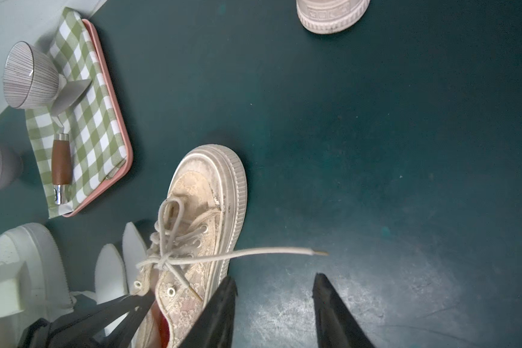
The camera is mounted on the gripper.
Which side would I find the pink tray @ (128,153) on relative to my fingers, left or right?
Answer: left
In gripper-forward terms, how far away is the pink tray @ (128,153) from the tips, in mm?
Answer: 248 millimeters
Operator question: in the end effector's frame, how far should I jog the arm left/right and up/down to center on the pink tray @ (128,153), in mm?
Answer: left 232 millimeters, down 32 millimeters
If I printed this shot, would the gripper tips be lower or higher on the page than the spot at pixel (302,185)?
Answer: lower
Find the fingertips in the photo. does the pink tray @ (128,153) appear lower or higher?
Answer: higher
